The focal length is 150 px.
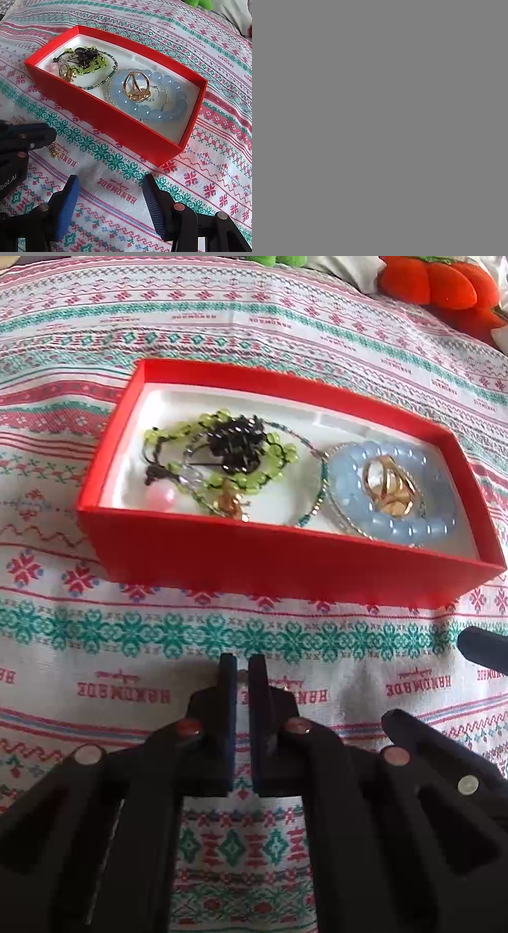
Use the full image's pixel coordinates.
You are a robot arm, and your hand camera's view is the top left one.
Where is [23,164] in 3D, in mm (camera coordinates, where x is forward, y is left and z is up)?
(73, 60, -22)

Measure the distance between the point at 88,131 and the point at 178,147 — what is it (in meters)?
0.095

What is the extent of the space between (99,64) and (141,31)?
131 millimetres

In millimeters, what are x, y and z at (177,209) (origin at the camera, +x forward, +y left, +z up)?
(73, -30, -45)

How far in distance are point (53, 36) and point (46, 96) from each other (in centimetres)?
14.3

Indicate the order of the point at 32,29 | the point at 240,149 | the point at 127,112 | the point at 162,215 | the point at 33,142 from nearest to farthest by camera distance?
1. the point at 162,215
2. the point at 33,142
3. the point at 127,112
4. the point at 240,149
5. the point at 32,29

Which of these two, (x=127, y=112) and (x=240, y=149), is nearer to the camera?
(x=127, y=112)

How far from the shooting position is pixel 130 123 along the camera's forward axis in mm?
113

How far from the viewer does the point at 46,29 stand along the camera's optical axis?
0.228m

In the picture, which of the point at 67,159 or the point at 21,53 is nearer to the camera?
the point at 67,159

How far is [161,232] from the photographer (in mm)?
67

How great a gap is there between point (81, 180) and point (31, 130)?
67 millimetres

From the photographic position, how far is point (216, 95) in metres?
0.196

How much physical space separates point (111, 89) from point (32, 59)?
0.098 meters

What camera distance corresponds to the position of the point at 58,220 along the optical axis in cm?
6.2

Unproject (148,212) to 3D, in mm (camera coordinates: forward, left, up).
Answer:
(126, -23, -81)

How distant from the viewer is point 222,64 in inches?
9.50

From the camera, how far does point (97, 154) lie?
14.8 centimetres

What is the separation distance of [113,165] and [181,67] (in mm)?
125

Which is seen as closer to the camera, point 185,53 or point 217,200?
point 217,200

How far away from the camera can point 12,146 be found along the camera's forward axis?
80 millimetres

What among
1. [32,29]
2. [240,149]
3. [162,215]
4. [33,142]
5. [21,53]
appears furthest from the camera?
[32,29]

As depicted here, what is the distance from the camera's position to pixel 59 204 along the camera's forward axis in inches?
2.91
